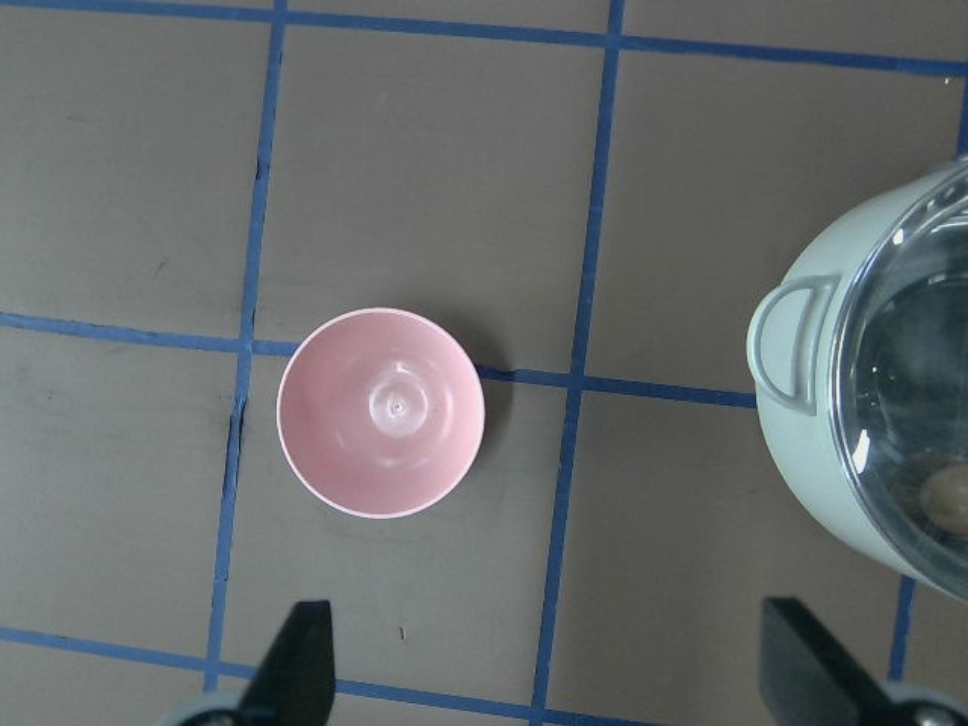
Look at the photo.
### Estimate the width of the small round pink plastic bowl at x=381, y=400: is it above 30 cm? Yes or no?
no

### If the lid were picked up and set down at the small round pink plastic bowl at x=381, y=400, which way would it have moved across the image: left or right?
left

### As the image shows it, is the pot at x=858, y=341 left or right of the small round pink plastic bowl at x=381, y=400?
right

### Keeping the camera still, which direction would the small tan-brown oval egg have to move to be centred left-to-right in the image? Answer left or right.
left

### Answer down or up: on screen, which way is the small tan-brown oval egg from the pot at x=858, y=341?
down

